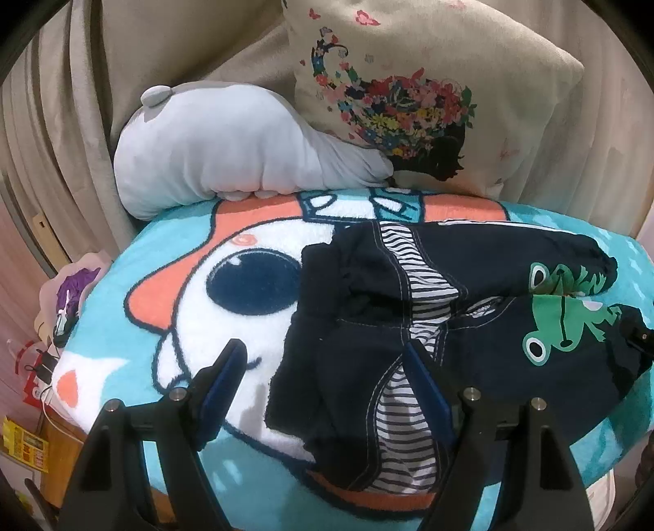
The surface at (305, 117) or the surface at (449, 131): which one is nearer the camera? The surface at (449, 131)
What's the depth to the surface at (296, 80)? Roughly 26 centimetres
distance camera the surface at (389, 92) Roughly 21 centimetres
Range to the surface at (170, 106)? Roughly 23 centimetres
What distance is there between the surface at (251, 213) and the surface at (389, 92)? Roughly 23 centimetres
Compare the depth of the surface at (251, 213) and the surface at (208, 255); which is closer to the camera? The surface at (208, 255)
